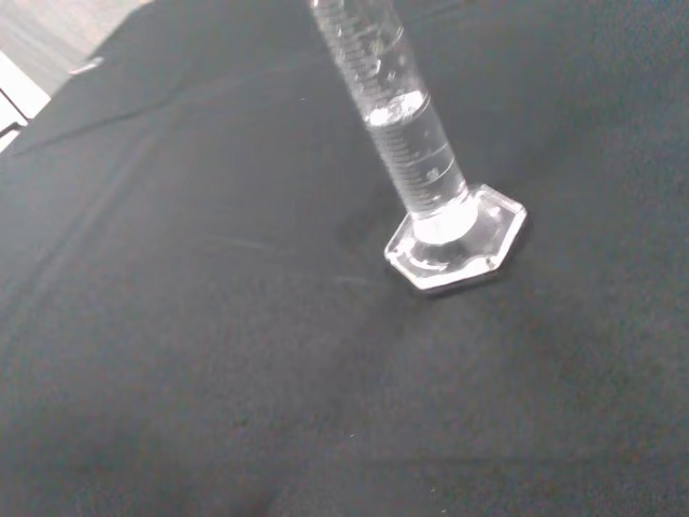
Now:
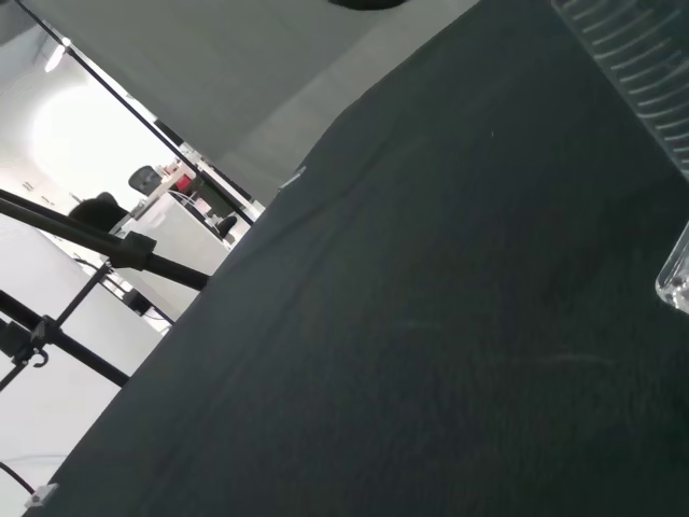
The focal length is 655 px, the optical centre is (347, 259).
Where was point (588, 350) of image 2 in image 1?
[359, 278]
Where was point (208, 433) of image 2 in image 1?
[41, 307]
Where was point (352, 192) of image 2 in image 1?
[168, 109]
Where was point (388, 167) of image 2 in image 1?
[205, 96]
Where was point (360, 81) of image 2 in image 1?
out of view
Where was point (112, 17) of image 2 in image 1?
out of view
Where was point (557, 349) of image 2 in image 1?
[341, 275]
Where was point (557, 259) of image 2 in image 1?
[345, 216]
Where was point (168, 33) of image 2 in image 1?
out of view
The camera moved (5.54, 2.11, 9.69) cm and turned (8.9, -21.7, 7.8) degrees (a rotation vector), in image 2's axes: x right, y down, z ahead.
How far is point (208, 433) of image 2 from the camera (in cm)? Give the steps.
In image 1: (41, 307)
Lens distortion: small
Without the rotation = (41, 307) rotated by (-8.9, 21.7, -7.8) degrees = (320, 425)
Parallax in x = 320 - 208 = 112 px
Pixels from centre = 320 - 347 = -27 px
Depth = (focal length * move right - pixels from centre * move ahead) / parallax = (655 * 5.54 - (-27) * 9.69) / 112 = (3628.7 - (-261.63)) / 112 = 3890.33 / 112 = 34.7 cm
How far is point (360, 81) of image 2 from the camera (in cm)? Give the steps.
In image 1: out of view, so can't triangulate
Estimated depth ≈ 199.8 cm
